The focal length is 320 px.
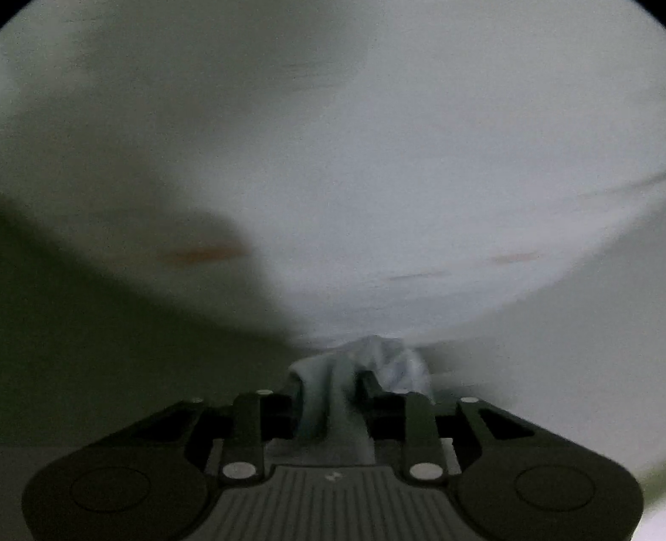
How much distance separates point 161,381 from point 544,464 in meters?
0.49

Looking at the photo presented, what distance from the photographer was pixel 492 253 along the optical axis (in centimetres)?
47.1

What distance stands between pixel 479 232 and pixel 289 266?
0.28 metres

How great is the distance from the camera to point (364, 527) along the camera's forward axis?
42mm

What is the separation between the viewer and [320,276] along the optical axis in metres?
0.43

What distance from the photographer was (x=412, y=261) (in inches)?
17.53

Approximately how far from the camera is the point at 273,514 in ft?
0.15

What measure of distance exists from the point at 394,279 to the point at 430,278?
0.210 ft

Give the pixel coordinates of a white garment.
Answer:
[376,187]

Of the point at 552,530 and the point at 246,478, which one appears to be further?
the point at 246,478

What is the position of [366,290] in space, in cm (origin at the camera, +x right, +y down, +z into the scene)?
(5.0, 3.0, 47.6)

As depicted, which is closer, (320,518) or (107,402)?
(320,518)

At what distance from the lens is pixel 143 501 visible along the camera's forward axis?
41mm

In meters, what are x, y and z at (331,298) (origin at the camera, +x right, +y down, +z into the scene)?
(-0.002, 0.043, 0.479)

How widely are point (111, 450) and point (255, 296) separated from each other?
395 millimetres

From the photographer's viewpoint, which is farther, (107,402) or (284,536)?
(107,402)

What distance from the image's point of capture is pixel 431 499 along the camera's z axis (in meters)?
0.05

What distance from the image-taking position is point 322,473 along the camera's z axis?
5.7 cm
